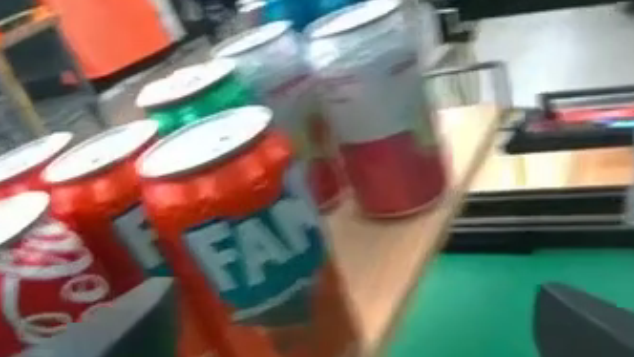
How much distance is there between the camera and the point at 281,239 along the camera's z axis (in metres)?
0.231

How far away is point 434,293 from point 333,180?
0.625 feet

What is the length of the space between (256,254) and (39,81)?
424.1 centimetres

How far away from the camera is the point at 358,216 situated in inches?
15.63

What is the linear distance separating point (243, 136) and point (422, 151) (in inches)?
6.23

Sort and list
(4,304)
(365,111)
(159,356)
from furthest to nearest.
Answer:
(365,111) → (4,304) → (159,356)

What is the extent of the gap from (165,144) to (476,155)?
24.5cm

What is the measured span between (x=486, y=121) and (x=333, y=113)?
15.9cm

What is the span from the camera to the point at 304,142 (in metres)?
0.393

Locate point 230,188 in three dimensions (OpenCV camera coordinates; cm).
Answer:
(-3.1, 0.4, 22.0)

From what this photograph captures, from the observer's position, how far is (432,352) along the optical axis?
483 mm

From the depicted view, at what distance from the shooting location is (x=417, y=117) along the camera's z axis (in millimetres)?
352

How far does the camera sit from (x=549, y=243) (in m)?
0.547

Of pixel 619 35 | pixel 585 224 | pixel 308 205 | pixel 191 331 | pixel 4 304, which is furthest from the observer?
pixel 619 35

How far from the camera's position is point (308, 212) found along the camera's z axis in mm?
242

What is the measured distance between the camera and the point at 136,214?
10.20 inches

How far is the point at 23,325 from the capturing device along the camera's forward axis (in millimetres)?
216

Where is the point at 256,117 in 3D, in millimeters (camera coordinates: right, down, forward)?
(-24, -24, 245)

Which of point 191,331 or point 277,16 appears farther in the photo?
point 277,16

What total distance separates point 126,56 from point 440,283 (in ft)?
14.977

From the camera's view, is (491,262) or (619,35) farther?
(619,35)

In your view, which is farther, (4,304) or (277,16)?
(277,16)

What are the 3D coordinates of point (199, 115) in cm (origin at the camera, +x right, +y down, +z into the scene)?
(-6.1, -3.3, 32.1)
